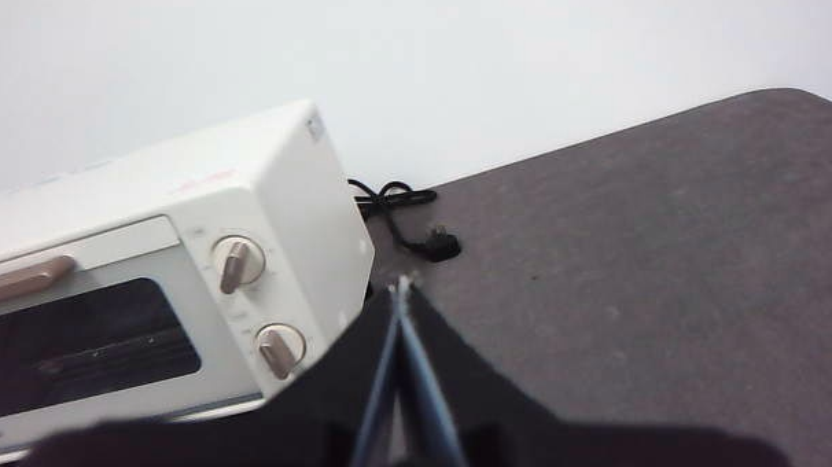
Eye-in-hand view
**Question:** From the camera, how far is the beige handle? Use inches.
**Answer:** around 16.2in

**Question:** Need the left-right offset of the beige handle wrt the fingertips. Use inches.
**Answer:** 9.7in left

